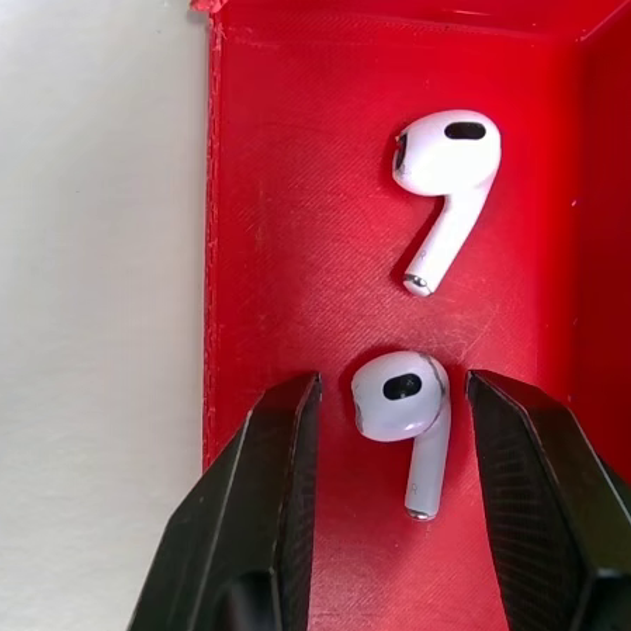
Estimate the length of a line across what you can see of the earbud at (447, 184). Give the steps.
True span: about 2.9 cm
Endpoints: (447, 111), (447, 269)
Apparent span = 269 - 111 = 158 px
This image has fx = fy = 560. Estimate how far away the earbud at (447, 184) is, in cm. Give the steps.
Depth = focal length * true span / apparent span = 560 * 2.9 / 158 = 10.3 cm
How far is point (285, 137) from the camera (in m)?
0.109
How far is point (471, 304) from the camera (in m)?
0.114
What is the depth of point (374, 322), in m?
0.111
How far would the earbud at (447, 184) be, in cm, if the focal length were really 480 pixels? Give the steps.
Depth = focal length * true span / apparent span = 480 * 2.9 / 158 = 8.8 cm
